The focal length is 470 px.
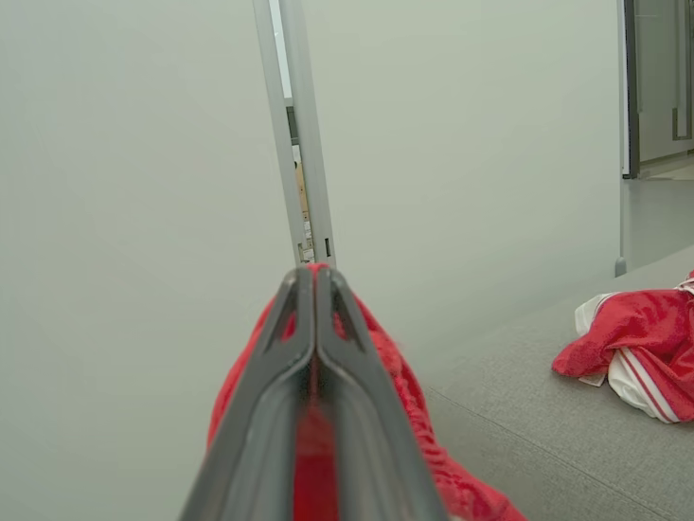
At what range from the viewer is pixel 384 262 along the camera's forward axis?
92.7cm

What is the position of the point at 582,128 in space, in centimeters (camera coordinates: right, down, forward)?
(58.5, -33.0, 121.2)

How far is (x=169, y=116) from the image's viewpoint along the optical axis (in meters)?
0.67

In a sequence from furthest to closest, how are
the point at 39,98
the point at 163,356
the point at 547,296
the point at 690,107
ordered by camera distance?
the point at 690,107 > the point at 547,296 > the point at 163,356 > the point at 39,98

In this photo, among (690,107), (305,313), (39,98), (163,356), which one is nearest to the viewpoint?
(305,313)

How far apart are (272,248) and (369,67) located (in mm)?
376

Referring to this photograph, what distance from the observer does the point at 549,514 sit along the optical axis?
46.1 cm

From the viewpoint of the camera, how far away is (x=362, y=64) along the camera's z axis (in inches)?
33.19

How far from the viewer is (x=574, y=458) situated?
1.539ft

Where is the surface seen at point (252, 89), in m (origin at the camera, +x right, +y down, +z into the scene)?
(-0.153, -0.278, 0.740)

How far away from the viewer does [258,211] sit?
0.77 meters

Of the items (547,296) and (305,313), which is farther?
(547,296)

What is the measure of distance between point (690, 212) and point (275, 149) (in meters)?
3.18

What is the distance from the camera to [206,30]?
0.69 metres

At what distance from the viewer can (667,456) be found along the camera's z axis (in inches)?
17.03

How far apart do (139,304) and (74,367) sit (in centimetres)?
12.7

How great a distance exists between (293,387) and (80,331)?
2.239 ft

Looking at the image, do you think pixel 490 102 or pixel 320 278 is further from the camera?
pixel 490 102

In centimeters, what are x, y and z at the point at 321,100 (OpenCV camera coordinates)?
(-4.5, -27.8, 80.8)

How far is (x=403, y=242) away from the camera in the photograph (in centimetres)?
94.7

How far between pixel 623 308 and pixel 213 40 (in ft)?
2.15

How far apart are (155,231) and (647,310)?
63.2cm

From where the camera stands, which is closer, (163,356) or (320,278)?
(320,278)
